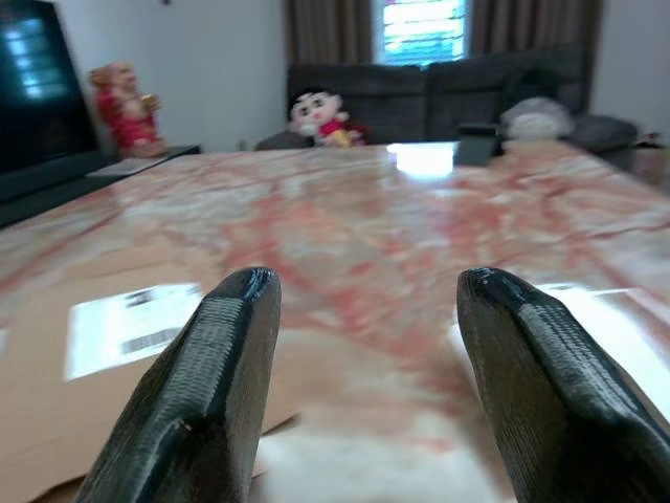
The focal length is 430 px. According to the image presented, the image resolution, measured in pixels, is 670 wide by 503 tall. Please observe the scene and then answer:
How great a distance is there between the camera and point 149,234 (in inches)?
20.44

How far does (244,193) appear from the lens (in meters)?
0.663

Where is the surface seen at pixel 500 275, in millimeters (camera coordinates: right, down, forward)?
(34, 5, 90)

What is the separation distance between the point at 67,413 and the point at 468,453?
20.7 centimetres

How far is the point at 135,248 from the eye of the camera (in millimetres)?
466

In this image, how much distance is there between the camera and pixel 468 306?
0.318ft

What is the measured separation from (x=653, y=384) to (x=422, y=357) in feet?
0.390

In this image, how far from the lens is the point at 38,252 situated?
49.8 cm

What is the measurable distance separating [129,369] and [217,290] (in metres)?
0.216

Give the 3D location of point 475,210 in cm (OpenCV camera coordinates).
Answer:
(16.5, -4.9, 51.0)

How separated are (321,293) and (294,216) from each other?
20.7 cm

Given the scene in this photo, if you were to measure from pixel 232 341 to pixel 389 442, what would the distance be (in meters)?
0.172

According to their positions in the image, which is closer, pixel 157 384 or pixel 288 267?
pixel 157 384

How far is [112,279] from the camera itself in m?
0.372

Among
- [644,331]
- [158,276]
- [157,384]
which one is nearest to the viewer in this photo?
[157,384]

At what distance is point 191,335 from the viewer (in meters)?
0.066

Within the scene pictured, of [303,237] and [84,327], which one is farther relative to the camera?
[303,237]

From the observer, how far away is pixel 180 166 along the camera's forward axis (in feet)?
2.949

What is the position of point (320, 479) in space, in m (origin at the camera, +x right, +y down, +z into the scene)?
(-0.008, 0.104, 0.194)

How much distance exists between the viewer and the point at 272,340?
0.099 metres

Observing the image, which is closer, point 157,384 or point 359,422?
point 157,384

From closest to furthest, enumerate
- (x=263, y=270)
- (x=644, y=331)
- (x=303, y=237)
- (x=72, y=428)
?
(x=263, y=270) → (x=72, y=428) → (x=644, y=331) → (x=303, y=237)

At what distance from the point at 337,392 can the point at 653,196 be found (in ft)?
1.612
